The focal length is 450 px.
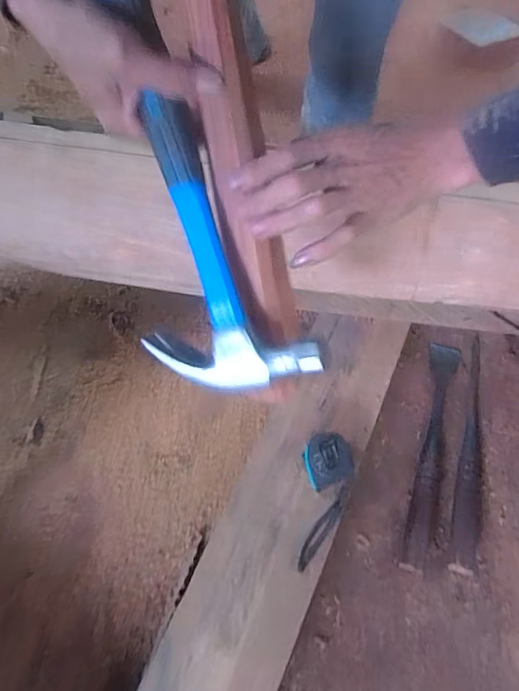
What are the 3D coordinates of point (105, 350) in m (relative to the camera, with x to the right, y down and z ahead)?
(-0.277, -0.009, 0.890)

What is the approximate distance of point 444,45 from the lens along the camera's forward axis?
1118 millimetres

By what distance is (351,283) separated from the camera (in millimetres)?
586

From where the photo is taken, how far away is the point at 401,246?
544 millimetres

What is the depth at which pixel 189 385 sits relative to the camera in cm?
85.0

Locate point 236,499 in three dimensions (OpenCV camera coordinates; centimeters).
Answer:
(-2.5, 19.4, 69.0)

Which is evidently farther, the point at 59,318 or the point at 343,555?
the point at 59,318

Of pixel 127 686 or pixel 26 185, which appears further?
pixel 127 686

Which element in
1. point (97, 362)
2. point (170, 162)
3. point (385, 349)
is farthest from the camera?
point (97, 362)

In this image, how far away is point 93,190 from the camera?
23.76 inches

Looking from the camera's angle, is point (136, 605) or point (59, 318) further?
point (59, 318)

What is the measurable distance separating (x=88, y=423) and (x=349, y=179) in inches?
27.05

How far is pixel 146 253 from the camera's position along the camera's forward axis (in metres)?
0.616

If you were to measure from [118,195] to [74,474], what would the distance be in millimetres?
470

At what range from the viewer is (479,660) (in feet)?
2.242

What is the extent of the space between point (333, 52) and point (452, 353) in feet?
1.819

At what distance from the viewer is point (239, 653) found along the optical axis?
617 millimetres

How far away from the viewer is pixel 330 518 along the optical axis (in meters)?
0.651

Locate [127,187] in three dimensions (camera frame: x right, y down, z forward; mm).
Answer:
(-173, -217, 588)

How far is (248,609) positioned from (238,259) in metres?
0.459

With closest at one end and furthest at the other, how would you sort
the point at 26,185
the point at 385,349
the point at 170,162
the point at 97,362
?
the point at 170,162 < the point at 26,185 < the point at 385,349 < the point at 97,362

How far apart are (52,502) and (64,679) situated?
21.9cm

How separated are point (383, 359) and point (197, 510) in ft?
1.212
